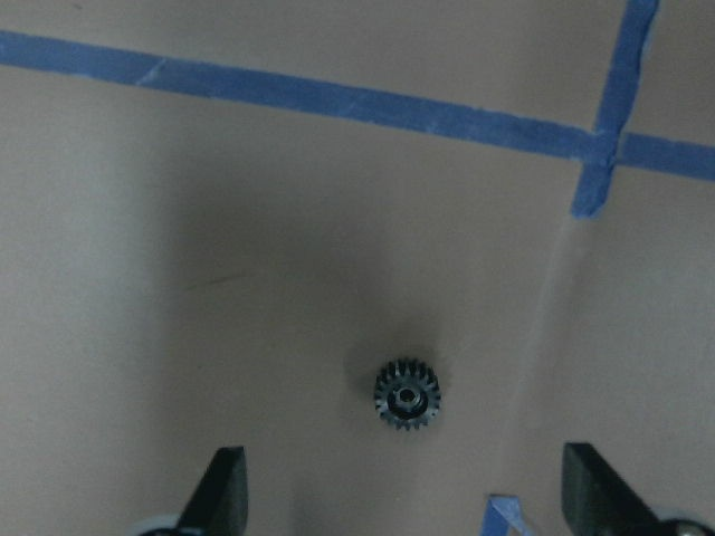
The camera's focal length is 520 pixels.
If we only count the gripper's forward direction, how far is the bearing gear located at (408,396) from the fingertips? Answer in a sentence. The axial distance from the jaws to the bearing gear located at (408,396) is 0.015 meters.
